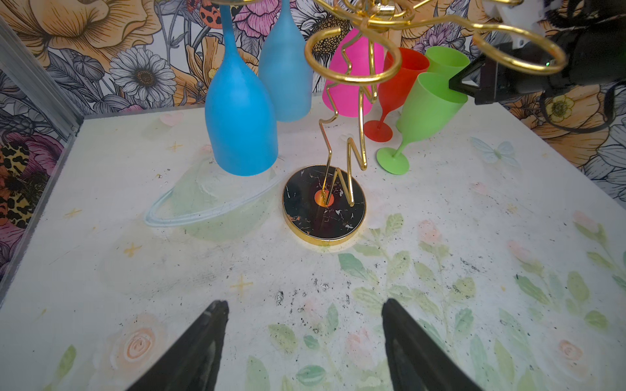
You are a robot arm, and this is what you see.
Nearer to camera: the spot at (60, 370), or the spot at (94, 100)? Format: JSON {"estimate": "spot at (60, 370)"}
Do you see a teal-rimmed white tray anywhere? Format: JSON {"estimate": false}
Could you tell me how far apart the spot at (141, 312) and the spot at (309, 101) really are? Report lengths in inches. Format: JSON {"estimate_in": 14.4}
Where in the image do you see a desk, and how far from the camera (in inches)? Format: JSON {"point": [203, 270], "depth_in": 13.3}
